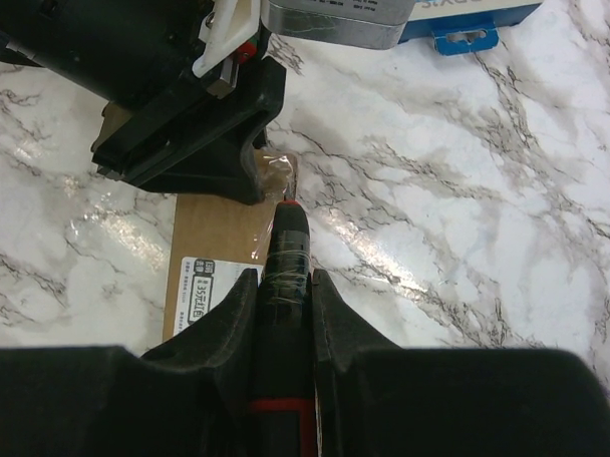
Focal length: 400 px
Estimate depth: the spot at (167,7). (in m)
0.138 meters
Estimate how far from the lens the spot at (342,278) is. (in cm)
33.4 centimeters
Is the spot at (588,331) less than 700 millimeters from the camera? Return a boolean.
true
